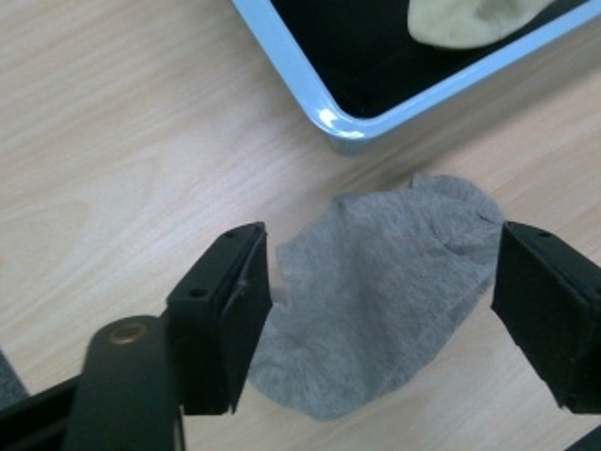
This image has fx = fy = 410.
Does the beige sock at (x=453, y=23) fall inside the left half of the frame? -> no
Which half of the photo would you search to find the beige sock at (x=453, y=23), left or right? -> right
